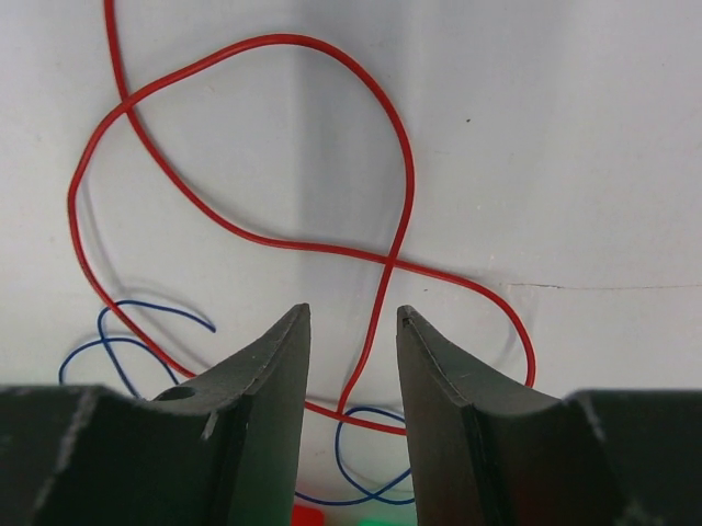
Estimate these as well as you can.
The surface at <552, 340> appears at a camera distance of 19 cm.
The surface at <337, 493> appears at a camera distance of 24 cm.
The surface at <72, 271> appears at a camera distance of 20 cm.
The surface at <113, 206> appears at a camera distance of 19 cm.
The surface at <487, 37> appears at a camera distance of 15 cm.
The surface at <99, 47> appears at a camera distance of 16 cm.
